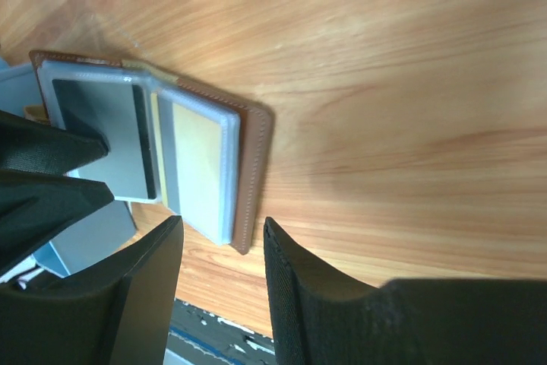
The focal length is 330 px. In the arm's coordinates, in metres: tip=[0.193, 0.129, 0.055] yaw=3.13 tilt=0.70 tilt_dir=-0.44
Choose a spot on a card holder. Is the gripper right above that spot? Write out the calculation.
Card holder: pixel (256, 175)
Where the gripper would land: (269, 182)
Gap right in the image ≈ -0.006 m
Gap up in the image ≈ 0.004 m
Image right, in the arm's axes = (cos(yaw), sin(yaw)) = (cos(3.13), sin(3.13)) = (-1.000, 0.012)
Image up, in the arm's axes = (-sin(yaw), cos(yaw)) = (-0.012, -1.000)
Move = gap right × image right + gap up × image up = -0.006 × (-1.000, 0.012) + 0.004 × (-0.012, -1.000) = (0.006, -0.004) m
Target = tip + move = (0.193, 0.129) + (0.006, -0.004) = (0.199, 0.125) m
Distance to move = √(0.006² + (-0.004)²) = 0.007 m
Lined up (within 0.02 m)? 0.007 < 0.02, so yes
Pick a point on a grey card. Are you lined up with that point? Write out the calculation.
Grey card: pixel (104, 122)
Where the gripper would land: (269, 182)
Gap right in the image ≈ -0.103 m
Gap up in the image ≈ 0.018 m
Image right, in the arm's axes = (cos(yaw), sin(yaw)) = (cos(3.13), sin(3.13)) = (-1.000, 0.012)
Image up, in the arm's axes = (-sin(yaw), cos(yaw)) = (-0.012, -1.000)
Move = gap right × image right + gap up × image up = -0.103 × (-1.000, 0.012) + 0.018 × (-0.012, -1.000) = (0.103, -0.019) m
Target = tip + move = (0.193, 0.129) + (0.103, -0.019) = (0.296, 0.110) m
Distance to move = √(0.103² + (-0.019)²) = 0.105 m
Lined up (within 0.02 m)? 0.105 ≥ 0.02, so no
